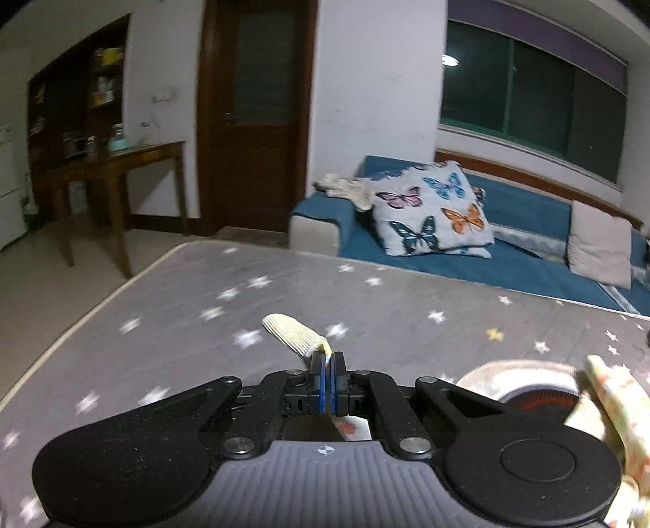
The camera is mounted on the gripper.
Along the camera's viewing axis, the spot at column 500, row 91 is 176.8 centimetres out.
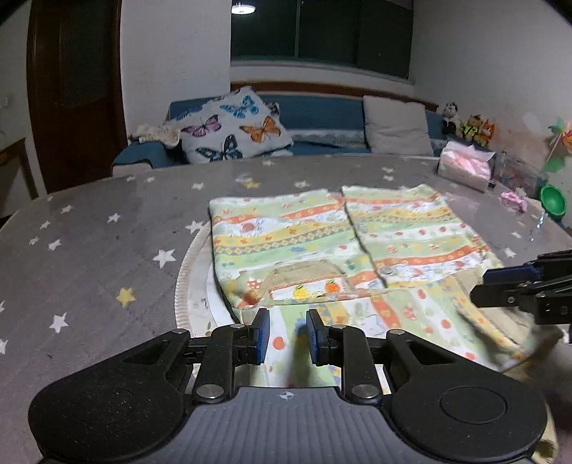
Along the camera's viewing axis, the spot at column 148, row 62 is 125.8 centimetres out.
